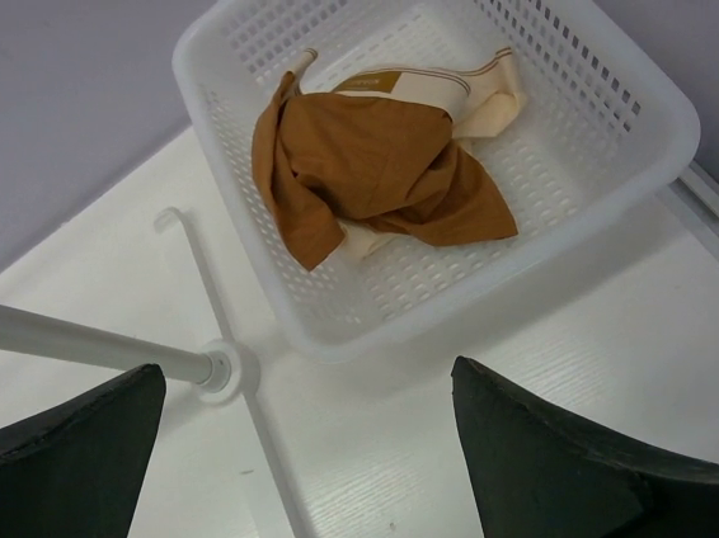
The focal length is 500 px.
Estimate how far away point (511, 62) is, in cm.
37.7
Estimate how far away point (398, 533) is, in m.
0.36
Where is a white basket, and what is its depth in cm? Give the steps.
Pixel: (626, 164)
Opposite edges: (226, 207), (625, 34)
Apparent size = √((625 - 226)² + (207 - 34)²) = 435 px
Physical size ≈ 28.1 cm
Distance = focal length · physical size / apparent size = 500 · 28.1 / 435 = 32.3 cm
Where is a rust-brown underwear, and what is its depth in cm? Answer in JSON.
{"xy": [372, 164], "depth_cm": 35.4}
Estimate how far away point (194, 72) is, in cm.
43.4
